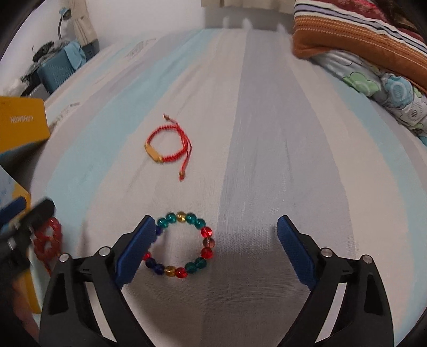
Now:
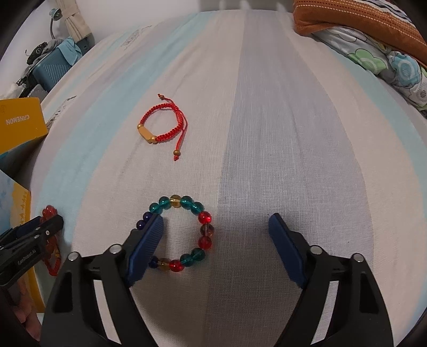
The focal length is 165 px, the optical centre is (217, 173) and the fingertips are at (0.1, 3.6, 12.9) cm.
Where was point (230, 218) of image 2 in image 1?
[228, 232]
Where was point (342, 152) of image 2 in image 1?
[328, 176]
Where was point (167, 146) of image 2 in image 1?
[173, 166]
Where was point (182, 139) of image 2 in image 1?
[187, 161]
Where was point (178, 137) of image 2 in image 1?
[183, 159]
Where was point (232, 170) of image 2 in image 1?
[230, 191]
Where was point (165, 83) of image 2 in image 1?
[170, 102]
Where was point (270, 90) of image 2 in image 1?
[266, 117]
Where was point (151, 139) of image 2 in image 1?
[158, 159]
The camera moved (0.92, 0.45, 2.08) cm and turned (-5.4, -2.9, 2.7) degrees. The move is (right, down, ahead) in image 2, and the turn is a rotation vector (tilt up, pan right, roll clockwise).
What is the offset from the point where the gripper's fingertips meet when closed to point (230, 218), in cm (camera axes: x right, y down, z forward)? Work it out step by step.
In image 1: (228, 232)
Lens distortion: small
Without the rotation = (228, 232) rotated by (5.4, 2.9, -2.7) degrees = (238, 214)
Disparity in x = 238 - 230 = 8 px, too small to triangulate
Estimated depth ≈ 12.1 cm
Right of the camera = (x - centre x) · depth / focal length = (230 - 217) · 12.1 / 165 = 1.0 cm
Down from the camera = (y - centre y) · depth / focal length = (218 - 173) · 12.1 / 165 = 3.3 cm
From the fingertips = (right, down, depth) - fingertips = (1.0, 3.3, 12.1) - (0.1, 3.6, 12.9) = (0.9, -0.3, -0.8) cm
Is that point where the fingertips would close? yes
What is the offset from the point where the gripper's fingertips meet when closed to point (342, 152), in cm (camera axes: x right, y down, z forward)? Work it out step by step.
In image 1: (328, 176)
Lens distortion: too large to triangulate
Estimated depth ≈ 14.0 cm
Right of the camera ≈ 13.5 cm
Down from the camera ≈ -2.3 cm
From the fingertips = (right, down, depth) - fingertips = (13.5, -2.3, 14.0) - (0.1, 3.6, 12.9) = (13.4, -5.9, 1.1) cm
Is that point where the fingertips would close? no
